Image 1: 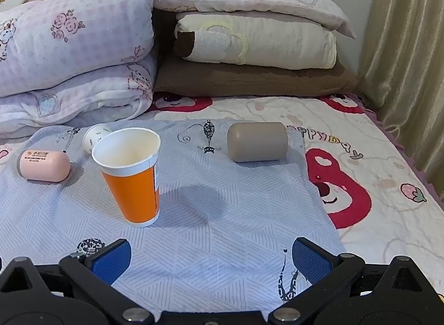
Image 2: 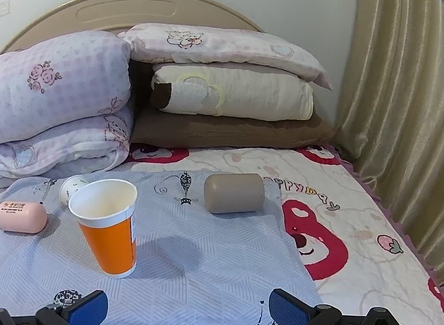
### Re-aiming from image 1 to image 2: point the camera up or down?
up

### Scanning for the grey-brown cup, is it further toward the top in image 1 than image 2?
yes

